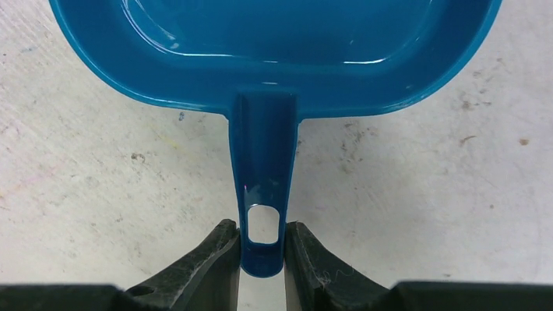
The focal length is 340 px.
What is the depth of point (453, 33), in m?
0.095
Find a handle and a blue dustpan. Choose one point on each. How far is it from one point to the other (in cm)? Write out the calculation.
Handle: at (262, 121), depth ≈ 10.6 cm
Blue dustpan: at (276, 62), depth ≈ 11.3 cm
Offset across the image ≈ 2.1 cm
Depth offset = 11.3 - 10.6 = 0.7 cm
Distance = √(offset across the image² + depth offset²) = √(2.1² + 0.7²) = 2.2 cm
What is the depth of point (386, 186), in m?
0.177
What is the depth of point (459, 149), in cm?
16.4
